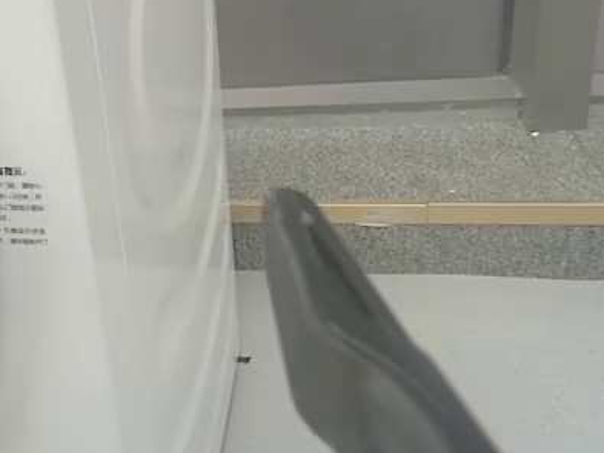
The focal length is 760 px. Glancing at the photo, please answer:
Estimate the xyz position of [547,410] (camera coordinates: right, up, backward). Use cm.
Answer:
(25.4, -19.3, -94.0)

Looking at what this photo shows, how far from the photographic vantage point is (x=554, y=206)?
1098 mm

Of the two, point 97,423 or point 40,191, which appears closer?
point 40,191

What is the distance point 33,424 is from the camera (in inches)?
18.05

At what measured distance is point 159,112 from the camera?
52.3 cm

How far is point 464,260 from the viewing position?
113.8 centimetres

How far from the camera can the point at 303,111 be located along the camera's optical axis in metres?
1.303

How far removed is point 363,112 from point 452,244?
292 millimetres

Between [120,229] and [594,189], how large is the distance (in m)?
0.834

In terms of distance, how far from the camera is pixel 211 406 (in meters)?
0.762

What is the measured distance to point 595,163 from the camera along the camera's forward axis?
3.853 ft

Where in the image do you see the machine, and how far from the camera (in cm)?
(116,205), 43.5 cm

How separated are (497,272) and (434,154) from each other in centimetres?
18.7

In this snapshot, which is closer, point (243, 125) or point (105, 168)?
point (105, 168)

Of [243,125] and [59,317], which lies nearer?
[59,317]

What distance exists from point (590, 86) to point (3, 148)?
3.499ft

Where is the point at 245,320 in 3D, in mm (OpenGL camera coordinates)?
(-78, -122, -1035)

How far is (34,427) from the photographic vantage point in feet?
1.509
